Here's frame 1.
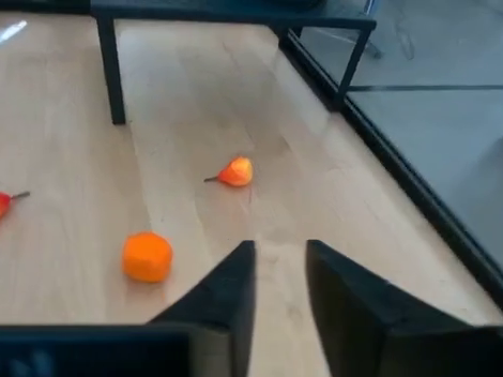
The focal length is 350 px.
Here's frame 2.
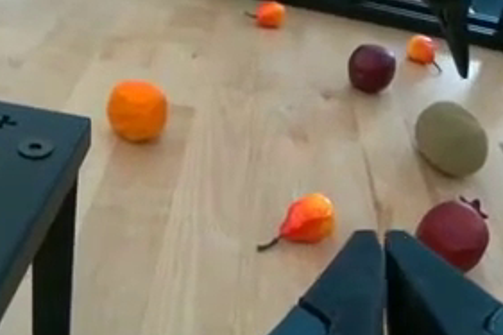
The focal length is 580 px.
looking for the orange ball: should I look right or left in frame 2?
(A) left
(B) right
(A)
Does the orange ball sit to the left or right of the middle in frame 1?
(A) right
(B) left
(B)
